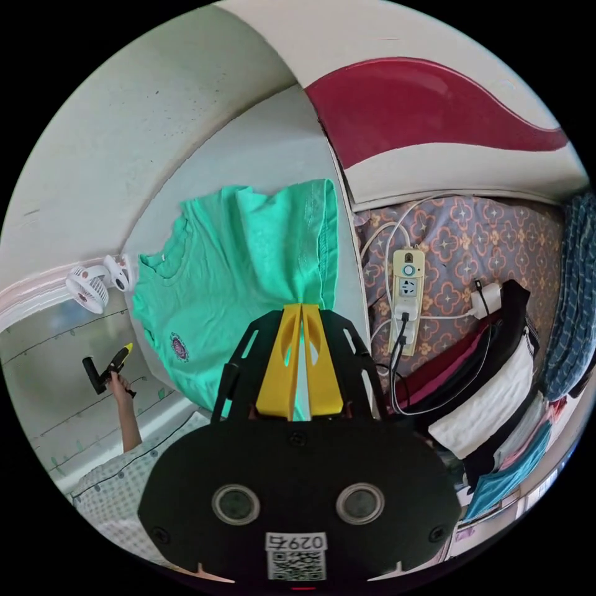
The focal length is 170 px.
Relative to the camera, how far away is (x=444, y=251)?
29.5 cm

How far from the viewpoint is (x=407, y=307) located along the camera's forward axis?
1.018 feet

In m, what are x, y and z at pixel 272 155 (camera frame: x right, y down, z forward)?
(-0.033, -0.185, 0.173)

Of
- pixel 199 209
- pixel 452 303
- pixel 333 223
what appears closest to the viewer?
pixel 333 223

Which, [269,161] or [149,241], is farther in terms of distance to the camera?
[149,241]

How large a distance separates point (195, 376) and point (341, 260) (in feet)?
1.33

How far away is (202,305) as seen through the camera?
282 millimetres

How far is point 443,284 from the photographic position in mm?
318

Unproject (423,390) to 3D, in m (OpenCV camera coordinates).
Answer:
(0.336, 0.237, 0.358)

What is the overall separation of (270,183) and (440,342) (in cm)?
49.9

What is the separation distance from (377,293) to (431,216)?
0.23 metres

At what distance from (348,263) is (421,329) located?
1.119 feet

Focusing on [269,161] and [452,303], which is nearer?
[269,161]

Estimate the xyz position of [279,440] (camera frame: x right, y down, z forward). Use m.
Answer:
(-0.006, 0.042, 0.043)

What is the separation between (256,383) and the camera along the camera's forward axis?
2.63 inches

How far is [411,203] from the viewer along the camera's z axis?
311 mm

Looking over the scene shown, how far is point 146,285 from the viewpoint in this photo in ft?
1.18

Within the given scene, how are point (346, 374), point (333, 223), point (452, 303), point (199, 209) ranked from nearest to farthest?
point (346, 374) < point (333, 223) < point (199, 209) < point (452, 303)

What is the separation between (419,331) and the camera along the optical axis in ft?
1.23

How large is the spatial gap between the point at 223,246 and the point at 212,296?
0.09m

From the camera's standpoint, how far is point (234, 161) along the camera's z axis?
193 millimetres

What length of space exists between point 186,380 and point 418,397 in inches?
25.01

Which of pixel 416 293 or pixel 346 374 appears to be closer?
pixel 346 374
